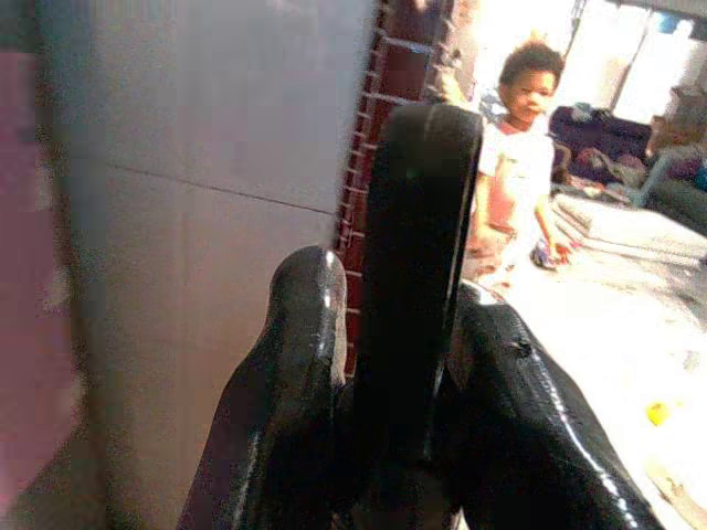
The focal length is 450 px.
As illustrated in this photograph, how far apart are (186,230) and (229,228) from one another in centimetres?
5.9

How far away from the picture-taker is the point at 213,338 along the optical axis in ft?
2.082

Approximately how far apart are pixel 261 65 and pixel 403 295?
46.2cm

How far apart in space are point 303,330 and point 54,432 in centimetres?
56.3

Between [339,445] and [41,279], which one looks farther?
[41,279]

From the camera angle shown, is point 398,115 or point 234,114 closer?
point 398,115

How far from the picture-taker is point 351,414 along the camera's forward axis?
6.9cm

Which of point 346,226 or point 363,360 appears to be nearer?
point 363,360

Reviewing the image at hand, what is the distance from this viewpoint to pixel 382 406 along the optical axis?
6.5 centimetres

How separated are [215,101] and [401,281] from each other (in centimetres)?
48.8

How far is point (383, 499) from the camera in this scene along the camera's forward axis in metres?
0.069

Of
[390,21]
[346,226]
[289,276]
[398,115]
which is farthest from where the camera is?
[346,226]

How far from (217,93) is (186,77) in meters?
0.036

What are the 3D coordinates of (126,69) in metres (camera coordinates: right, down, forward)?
(-0.248, -0.209, 0.483)

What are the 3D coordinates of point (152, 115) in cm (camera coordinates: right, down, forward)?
(-23.0, -16.6, 50.5)

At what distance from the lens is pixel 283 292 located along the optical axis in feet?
0.269

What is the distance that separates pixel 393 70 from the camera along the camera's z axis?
1.450ft

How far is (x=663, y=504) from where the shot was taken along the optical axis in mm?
1170

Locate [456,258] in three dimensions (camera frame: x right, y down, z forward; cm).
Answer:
(1.3, -0.1, 6.0)

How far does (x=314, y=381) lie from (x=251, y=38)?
0.468m

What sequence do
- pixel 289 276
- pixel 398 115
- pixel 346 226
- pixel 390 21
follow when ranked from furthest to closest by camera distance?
pixel 346 226 > pixel 390 21 > pixel 289 276 > pixel 398 115

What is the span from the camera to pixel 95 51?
18.81 inches

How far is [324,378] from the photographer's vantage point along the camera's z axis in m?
0.062
